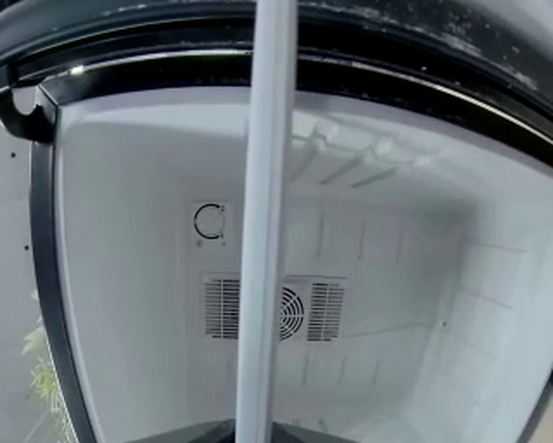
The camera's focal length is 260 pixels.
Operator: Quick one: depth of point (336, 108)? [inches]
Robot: 5.7 in
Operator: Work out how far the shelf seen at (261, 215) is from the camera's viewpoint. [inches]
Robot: 2.9 in
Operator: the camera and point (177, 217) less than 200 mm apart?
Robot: No
